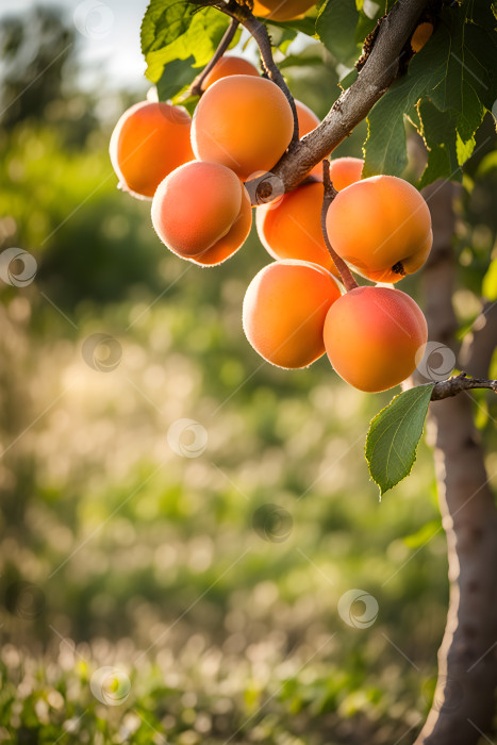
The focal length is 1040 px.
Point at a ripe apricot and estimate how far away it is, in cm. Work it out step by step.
Pixel: (288, 312)
Edge pixels: (278, 366), (299, 261)
Size in pixels = sqrt((299 - 278)**2 + (366 - 261)**2) = 107 px
True size ~ 4.6 cm
Depth = focal length * true size / size in pixels = 1040 * 4.6 / 107 = 44.7 cm
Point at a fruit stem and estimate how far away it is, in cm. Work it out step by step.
Pixel: (327, 241)
Edge pixels: (325, 158), (347, 291)
Size in pixels = sqrt((347 - 325)**2 + (291 - 158)**2) = 135 px
True size ~ 5.8 cm
Depth = focal length * true size / size in pixels = 1040 * 5.8 / 135 = 44.7 cm
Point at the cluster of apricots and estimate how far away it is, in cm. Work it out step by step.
Pixel: (283, 227)
Edge pixels: (143, 102), (417, 358)
Size in pixels = sqrt((417 - 143)**2 + (358 - 102)**2) = 375 px
True size ~ 16.0 cm
Depth = focal length * true size / size in pixels = 1040 * 16.0 / 375 = 44.4 cm
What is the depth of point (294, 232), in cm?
47.4
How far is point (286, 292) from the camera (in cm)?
44.0
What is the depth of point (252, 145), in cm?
44.0
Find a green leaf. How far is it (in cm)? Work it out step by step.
Pixel: (397, 436)
Edge pixels: (380, 496), (418, 385)
Size in pixels = sqrt((418 - 380)**2 + (496 - 385)**2) = 117 px
True size ~ 4.9 cm
Depth = focal length * true size / size in pixels = 1040 * 4.9 / 117 = 43.6 cm
